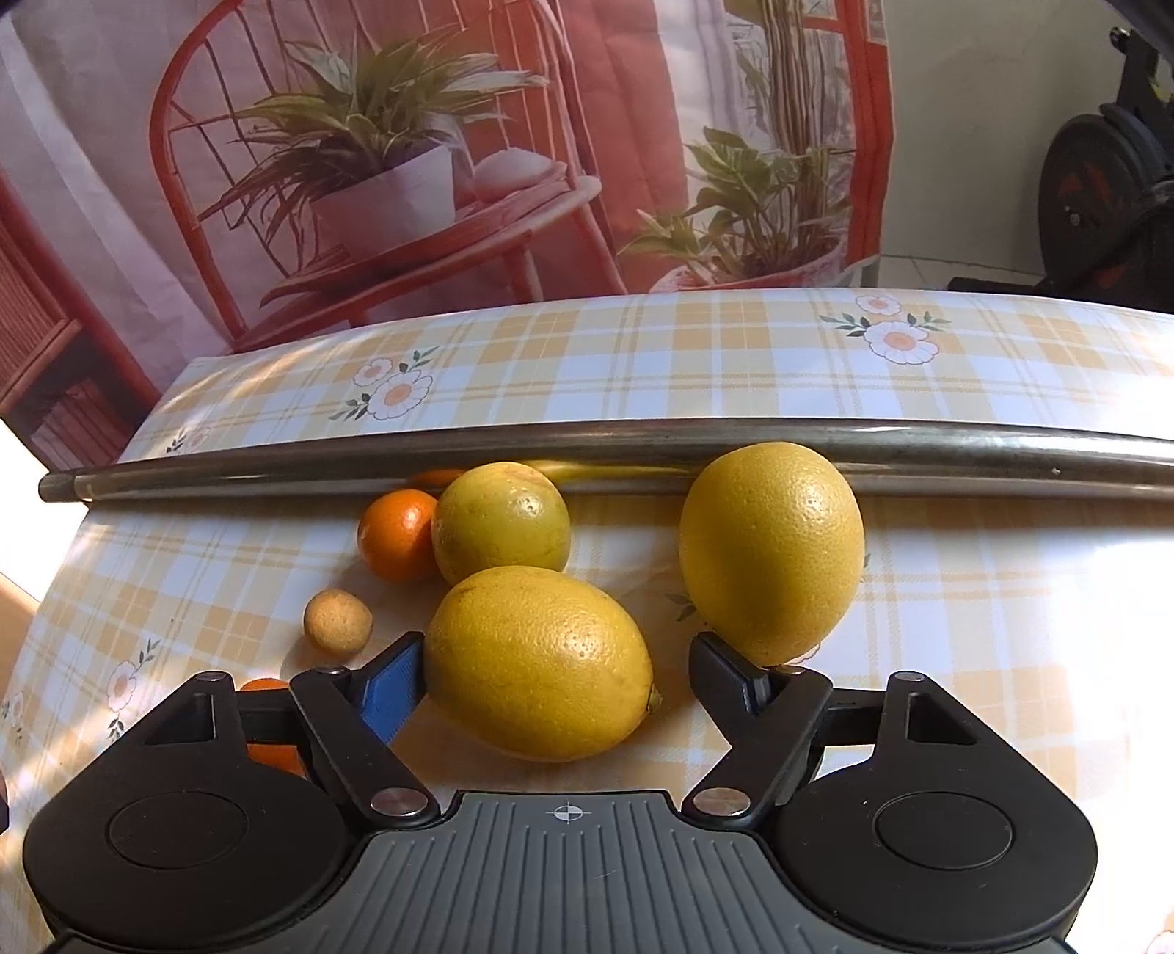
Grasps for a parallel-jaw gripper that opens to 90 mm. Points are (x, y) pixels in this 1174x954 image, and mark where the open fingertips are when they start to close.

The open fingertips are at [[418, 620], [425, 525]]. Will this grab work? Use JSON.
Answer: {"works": false, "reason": "misses"}

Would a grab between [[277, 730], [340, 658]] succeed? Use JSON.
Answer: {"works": false, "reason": "finger_hits_object"}

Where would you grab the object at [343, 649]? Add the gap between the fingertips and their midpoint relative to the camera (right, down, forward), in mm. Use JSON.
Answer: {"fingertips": [[313, 682], [386, 587]], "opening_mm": 48, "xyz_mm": [-81, 46, 195]}

